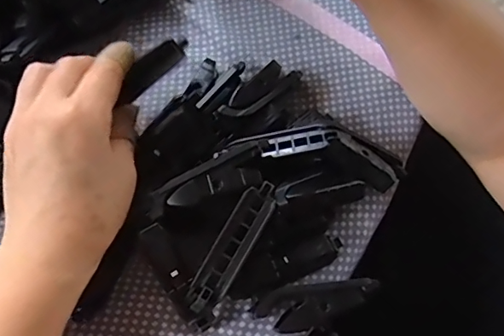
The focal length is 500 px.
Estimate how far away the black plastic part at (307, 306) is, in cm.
27.9
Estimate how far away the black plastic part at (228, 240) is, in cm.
26.0
